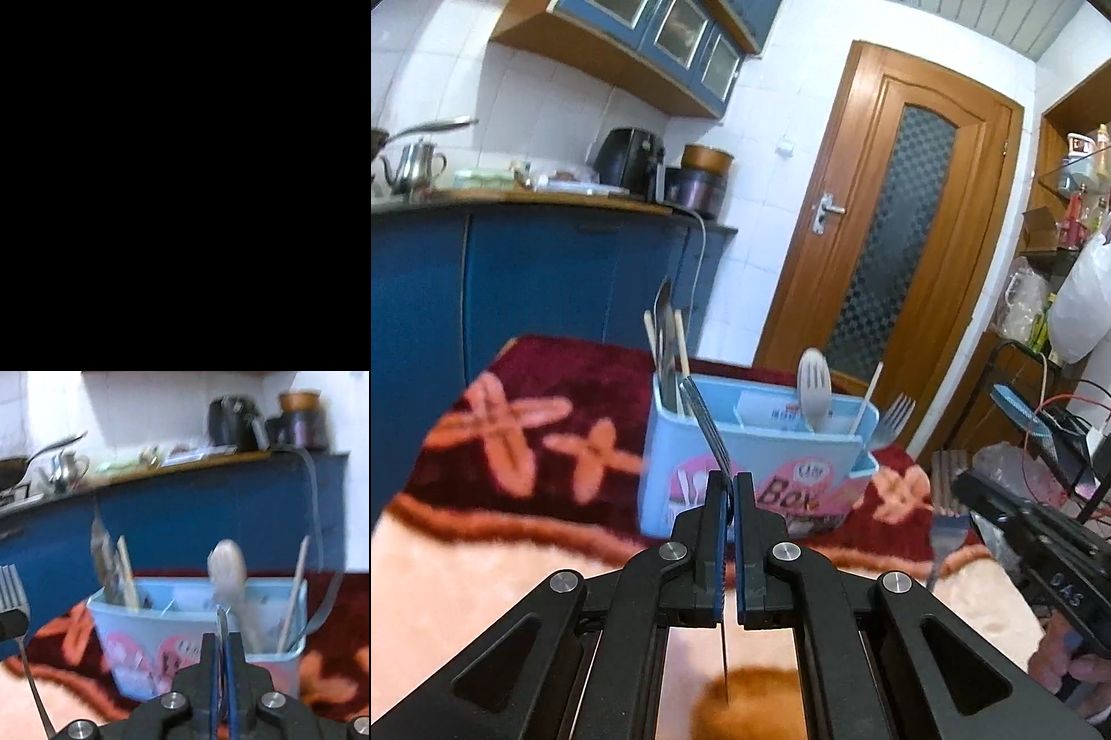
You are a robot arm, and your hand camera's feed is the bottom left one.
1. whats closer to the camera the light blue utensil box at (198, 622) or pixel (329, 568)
light blue utensil box at (198, 622)
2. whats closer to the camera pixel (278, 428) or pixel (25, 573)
pixel (25, 573)
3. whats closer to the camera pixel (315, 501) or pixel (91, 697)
pixel (91, 697)
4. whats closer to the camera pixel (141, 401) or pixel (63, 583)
pixel (63, 583)
